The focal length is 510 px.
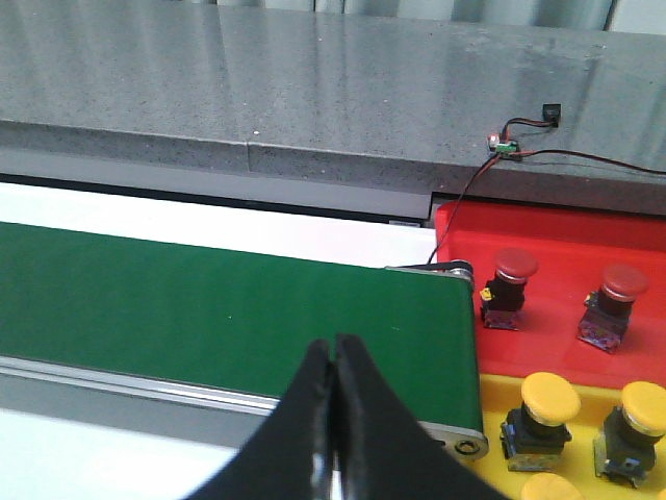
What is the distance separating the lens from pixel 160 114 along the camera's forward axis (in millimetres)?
651

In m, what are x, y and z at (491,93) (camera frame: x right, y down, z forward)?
(0.230, -0.205, 0.730)

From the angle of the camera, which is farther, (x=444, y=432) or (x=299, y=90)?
(x=299, y=90)

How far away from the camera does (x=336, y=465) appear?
0.100m

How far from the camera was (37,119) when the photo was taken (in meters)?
0.631

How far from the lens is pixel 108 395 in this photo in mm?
382

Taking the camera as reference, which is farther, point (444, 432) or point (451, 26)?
point (451, 26)

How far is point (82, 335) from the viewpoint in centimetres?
38.8

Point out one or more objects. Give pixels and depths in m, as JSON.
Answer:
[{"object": "yellow tray", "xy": [500, 400], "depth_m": 0.417}, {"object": "red tray", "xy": [562, 245], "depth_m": 0.600}, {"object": "green belt", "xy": [209, 306], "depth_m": 0.415}]

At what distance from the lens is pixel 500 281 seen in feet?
1.521

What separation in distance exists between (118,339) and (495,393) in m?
0.298

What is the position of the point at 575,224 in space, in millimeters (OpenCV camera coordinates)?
(282, -15, 591)

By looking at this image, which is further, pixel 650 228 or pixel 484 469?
pixel 650 228

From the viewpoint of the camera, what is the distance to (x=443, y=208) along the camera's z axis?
1.983ft

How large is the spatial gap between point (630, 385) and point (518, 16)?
0.891 m

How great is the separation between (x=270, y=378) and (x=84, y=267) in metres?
0.208

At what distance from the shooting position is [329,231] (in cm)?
62.1

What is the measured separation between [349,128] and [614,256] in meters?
0.341
